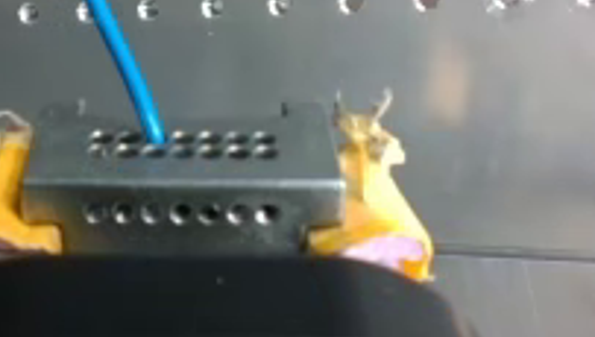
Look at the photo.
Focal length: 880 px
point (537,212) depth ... 250 millimeters
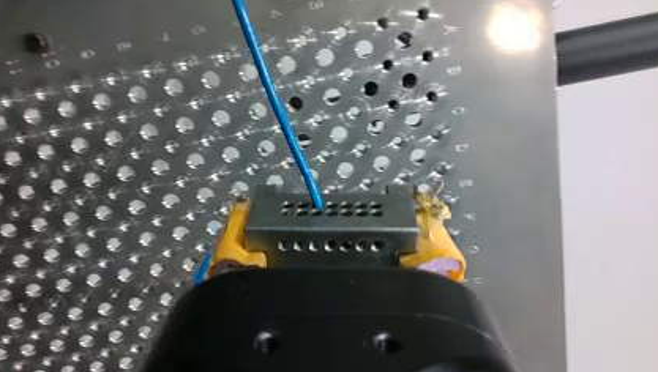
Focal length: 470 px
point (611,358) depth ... 314 millimeters
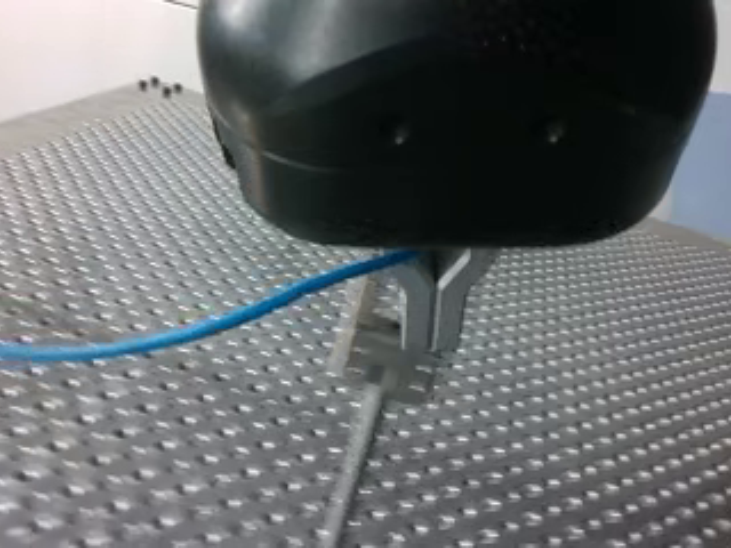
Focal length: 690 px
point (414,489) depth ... 325 millimeters
